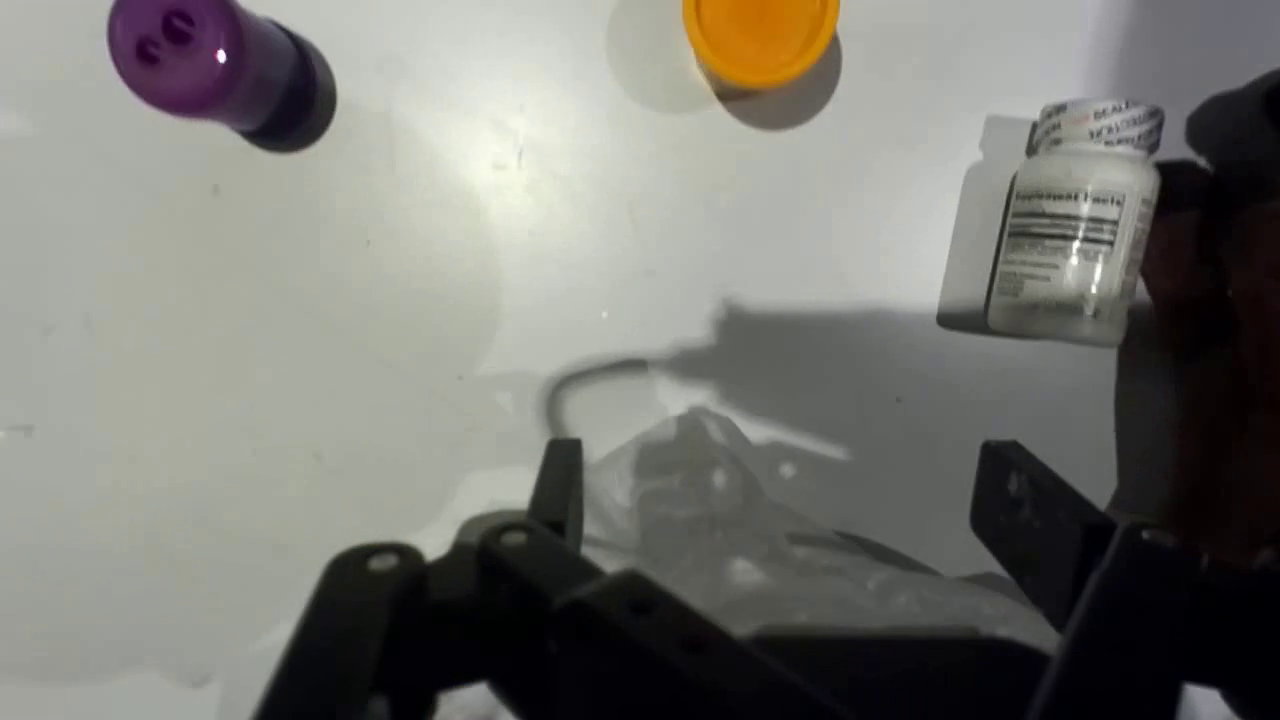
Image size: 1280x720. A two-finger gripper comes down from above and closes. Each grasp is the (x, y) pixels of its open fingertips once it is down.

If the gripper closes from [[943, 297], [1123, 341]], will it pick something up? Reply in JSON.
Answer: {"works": true}

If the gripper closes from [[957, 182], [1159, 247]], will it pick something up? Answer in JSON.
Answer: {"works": true}

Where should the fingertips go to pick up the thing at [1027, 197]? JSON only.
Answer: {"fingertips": [[943, 235], [1166, 217]]}

